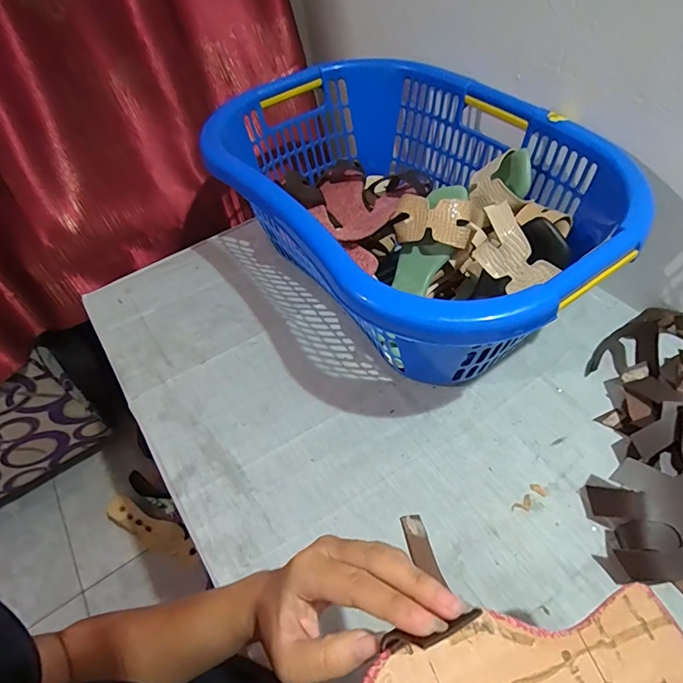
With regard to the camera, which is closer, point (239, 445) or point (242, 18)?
point (239, 445)

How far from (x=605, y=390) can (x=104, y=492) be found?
132.9cm

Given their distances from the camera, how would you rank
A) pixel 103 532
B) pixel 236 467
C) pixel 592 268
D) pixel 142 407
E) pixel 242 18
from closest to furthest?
pixel 592 268, pixel 236 467, pixel 142 407, pixel 242 18, pixel 103 532

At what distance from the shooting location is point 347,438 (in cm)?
57.3

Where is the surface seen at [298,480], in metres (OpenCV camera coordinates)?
(-0.053, 0.171, 0.542)

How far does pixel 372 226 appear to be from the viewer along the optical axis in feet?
2.15

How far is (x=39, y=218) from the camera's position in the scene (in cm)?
83.5

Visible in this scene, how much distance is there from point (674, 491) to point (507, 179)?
1.417ft

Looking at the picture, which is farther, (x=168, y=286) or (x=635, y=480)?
(x=168, y=286)

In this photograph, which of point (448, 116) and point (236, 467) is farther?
point (448, 116)

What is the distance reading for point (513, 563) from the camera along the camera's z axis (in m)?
0.47

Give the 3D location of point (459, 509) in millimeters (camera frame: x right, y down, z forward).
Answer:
(135, 192, 507)

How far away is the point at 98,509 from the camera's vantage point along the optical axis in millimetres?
1292

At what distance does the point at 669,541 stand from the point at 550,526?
0.11 m

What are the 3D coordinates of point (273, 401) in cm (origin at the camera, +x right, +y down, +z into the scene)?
(-9.4, 8.2, 60.8)

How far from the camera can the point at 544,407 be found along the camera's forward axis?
582 millimetres

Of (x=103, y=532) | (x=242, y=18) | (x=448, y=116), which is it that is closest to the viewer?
(x=448, y=116)

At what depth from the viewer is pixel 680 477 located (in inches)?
17.92

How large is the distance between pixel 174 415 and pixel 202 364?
0.285 feet

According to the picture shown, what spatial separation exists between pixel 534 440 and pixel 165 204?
0.77 metres

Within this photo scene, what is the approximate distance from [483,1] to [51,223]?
97.0cm

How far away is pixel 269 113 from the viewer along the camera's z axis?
0.87 meters

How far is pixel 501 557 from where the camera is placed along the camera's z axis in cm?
47.3
